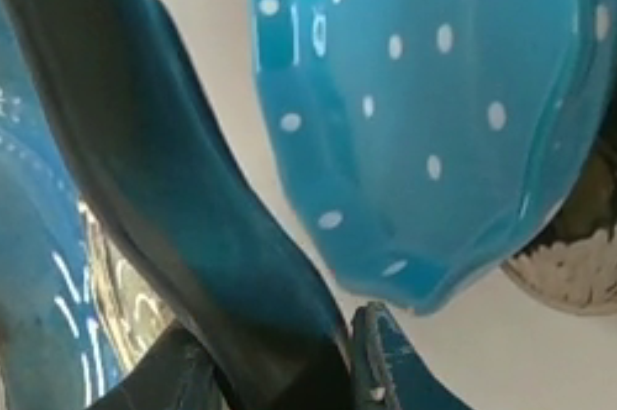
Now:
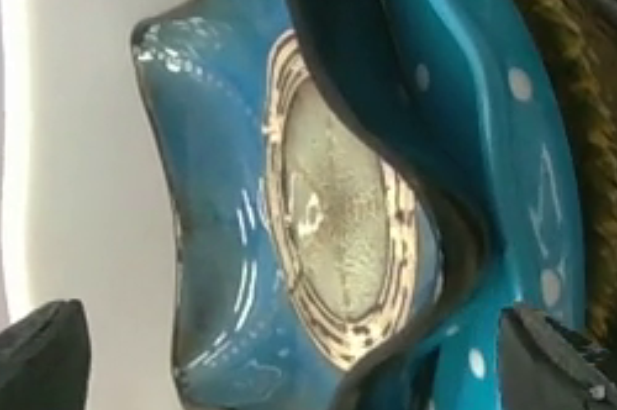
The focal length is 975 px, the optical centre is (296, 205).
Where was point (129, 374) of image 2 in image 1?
hidden
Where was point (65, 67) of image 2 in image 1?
out of view
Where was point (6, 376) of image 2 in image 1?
on the gripper
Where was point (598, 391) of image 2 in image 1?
on the gripper
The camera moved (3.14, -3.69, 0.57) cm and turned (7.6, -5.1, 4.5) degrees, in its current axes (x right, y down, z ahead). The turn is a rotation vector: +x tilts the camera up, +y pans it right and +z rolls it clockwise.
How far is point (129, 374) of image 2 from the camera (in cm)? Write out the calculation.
Match in image 1: hidden, so can't triangulate
Depth by eye ≈ 37.0 cm
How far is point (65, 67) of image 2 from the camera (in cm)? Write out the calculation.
Match in image 1: out of view, so can't triangulate
Depth by eye ≈ 35.4 cm
